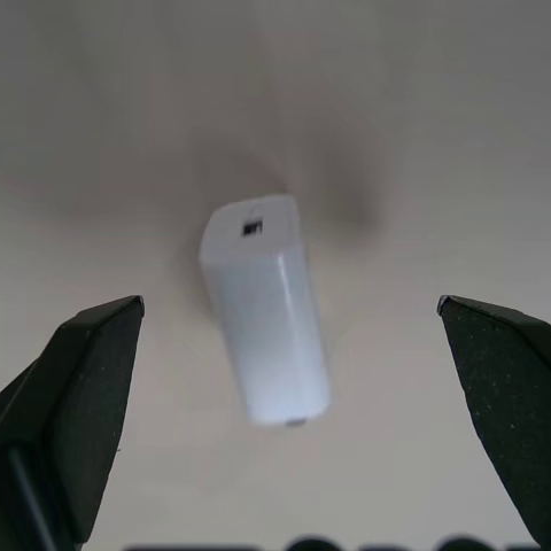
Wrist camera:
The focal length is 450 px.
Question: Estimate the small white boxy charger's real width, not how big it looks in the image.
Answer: 2.2 centimeters

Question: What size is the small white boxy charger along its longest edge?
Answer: 6.1 centimeters

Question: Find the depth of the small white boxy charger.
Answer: 10.2 centimeters

